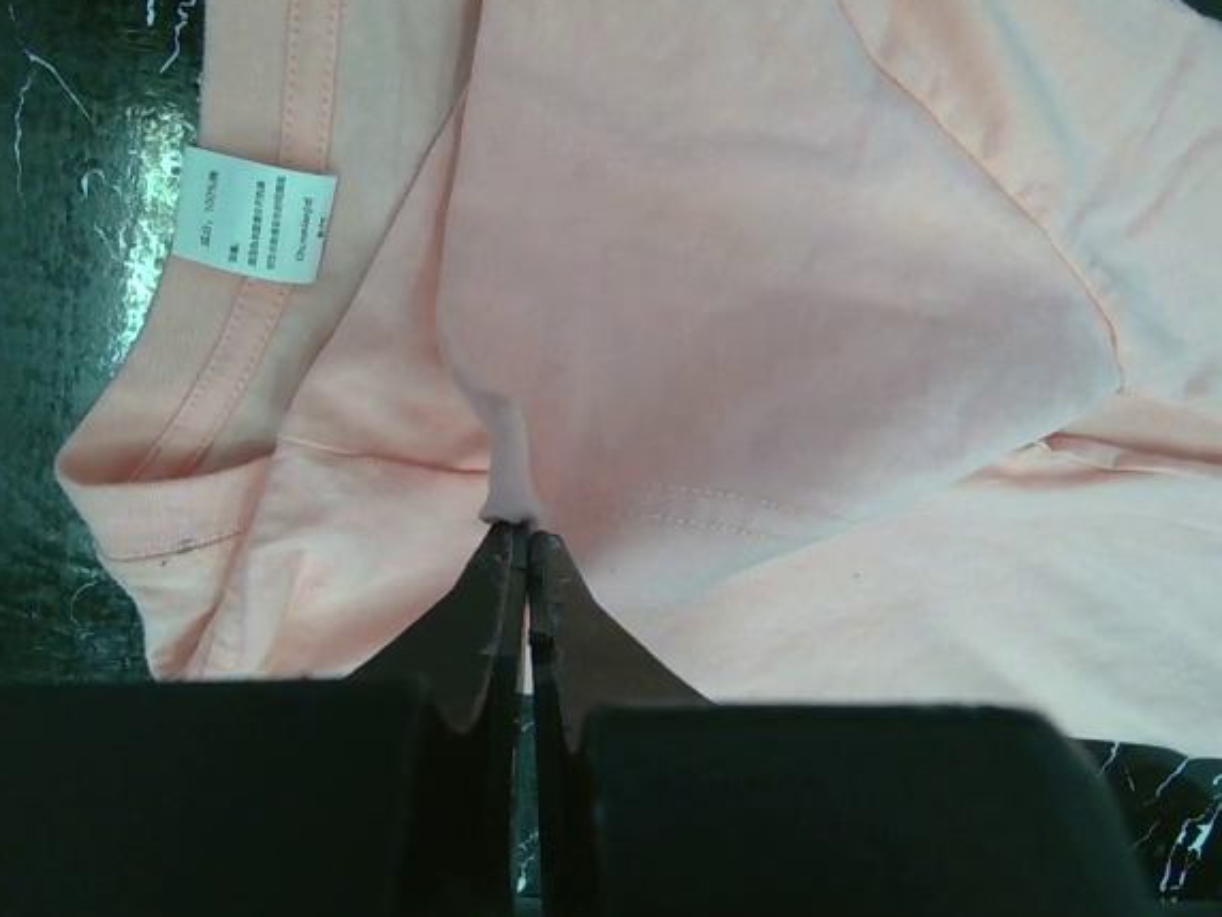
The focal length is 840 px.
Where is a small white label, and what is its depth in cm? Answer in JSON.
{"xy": [251, 219], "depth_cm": 18.3}
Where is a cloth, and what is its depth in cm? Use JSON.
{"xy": [774, 259], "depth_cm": 22.2}
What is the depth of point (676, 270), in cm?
21.9
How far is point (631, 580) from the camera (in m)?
0.246
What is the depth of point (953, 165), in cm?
21.7
